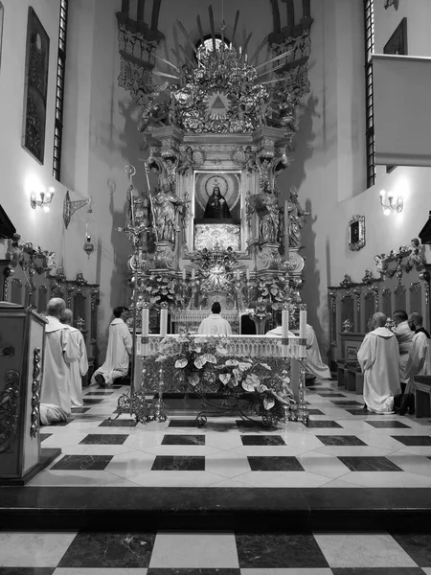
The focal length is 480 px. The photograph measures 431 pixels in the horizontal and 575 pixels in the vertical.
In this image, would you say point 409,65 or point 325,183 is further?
point 325,183

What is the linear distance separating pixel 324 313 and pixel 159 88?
25.5 feet

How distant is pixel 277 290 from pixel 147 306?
330cm

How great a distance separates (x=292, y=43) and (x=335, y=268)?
23.9 ft

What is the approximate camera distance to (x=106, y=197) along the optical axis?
539 inches

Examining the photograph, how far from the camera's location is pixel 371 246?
450 inches

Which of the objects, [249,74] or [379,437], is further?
[249,74]

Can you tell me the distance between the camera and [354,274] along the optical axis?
1220 centimetres

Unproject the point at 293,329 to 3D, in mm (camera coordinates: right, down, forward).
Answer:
(1782, 951, 10961)

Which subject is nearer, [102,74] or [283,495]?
[283,495]

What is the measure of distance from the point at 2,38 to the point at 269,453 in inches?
322

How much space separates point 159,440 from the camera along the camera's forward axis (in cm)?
519

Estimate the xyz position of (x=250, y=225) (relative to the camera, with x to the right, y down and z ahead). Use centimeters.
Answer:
(95, -169, 1311)

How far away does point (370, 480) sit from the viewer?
379cm

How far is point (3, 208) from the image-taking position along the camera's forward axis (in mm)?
8094

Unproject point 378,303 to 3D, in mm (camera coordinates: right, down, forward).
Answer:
(3630, 351, 10672)

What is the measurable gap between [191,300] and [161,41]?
8647 mm

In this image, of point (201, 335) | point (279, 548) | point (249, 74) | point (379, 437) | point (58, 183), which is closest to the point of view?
point (279, 548)

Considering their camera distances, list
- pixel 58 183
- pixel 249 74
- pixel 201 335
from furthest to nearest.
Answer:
pixel 249 74 → pixel 58 183 → pixel 201 335

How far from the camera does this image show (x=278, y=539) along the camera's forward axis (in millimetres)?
2963

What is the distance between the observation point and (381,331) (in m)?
7.30

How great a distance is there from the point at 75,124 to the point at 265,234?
19.6 feet

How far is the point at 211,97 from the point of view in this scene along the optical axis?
13516 millimetres
